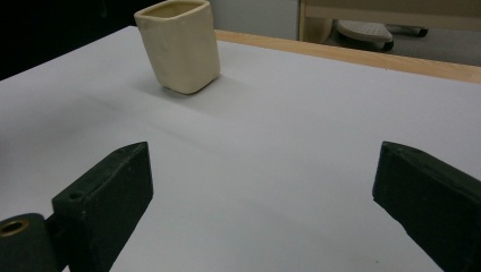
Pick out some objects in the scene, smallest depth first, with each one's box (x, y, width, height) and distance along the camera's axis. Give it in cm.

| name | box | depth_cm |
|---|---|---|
| wooden desk | [0, 27, 481, 245] | 24.5 |
| beige ceramic cup | [134, 0, 86, 94] | 29.5 |
| wooden desk | [217, 31, 264, 53] | 35.5 |
| office chair base | [336, 20, 58, 31] | 163.8 |

